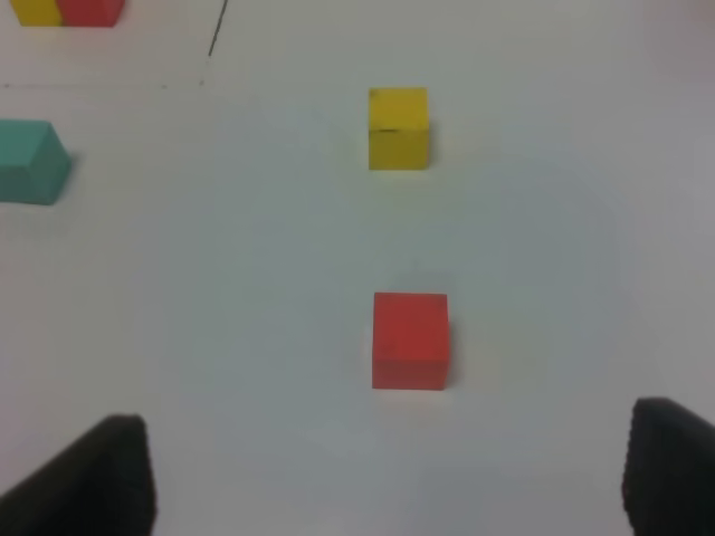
Of the surface at (183, 324) and the surface at (638, 75), is the latter farther from the camera? Answer in JSON.
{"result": true}
Of the surface at (444, 478) and the surface at (151, 149), is the latter farther from the camera? Answer in JSON.
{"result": true}
Camera distance of the surface at (626, 214)? (Unit: cm) Answer in JSON.
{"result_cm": 45.4}
Report the depth value at the surface at (248, 132). (Unit: cm) Answer in JSON.
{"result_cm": 50.3}
What's the camera's distance to the surface at (345, 149)? (Unit: cm) Answer in JSON.
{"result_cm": 49.2}
